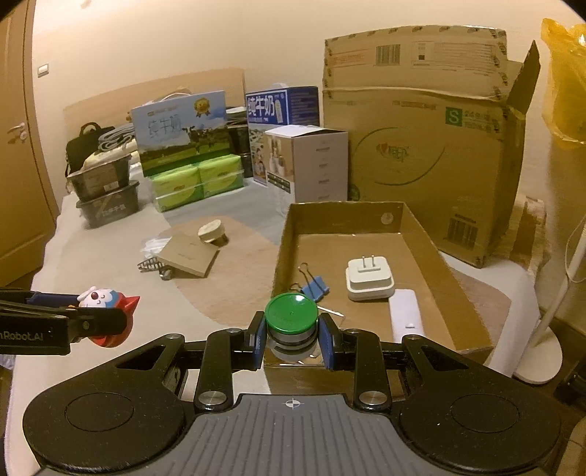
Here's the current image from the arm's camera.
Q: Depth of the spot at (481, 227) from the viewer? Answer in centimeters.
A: around 35.7 cm
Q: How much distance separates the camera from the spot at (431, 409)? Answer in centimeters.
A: around 4.9 cm
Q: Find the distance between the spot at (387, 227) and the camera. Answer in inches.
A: around 19.3 in
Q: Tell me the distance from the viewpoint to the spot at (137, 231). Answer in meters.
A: around 0.582 m
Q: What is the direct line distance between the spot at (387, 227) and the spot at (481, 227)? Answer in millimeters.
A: around 181 mm
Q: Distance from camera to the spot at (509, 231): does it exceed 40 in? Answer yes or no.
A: no
